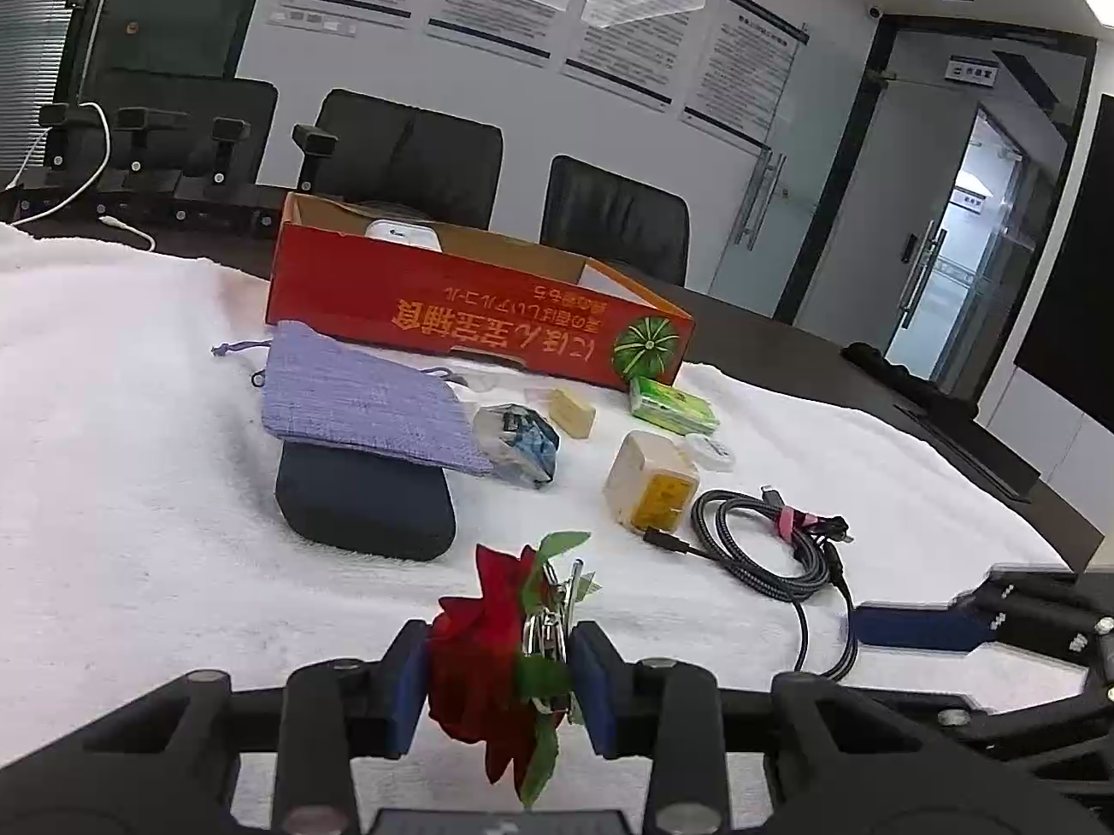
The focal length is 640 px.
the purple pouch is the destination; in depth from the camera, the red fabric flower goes farther
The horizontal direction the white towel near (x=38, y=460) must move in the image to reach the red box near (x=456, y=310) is right.
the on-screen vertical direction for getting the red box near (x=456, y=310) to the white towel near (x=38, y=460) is down
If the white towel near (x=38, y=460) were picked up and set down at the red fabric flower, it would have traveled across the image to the right.
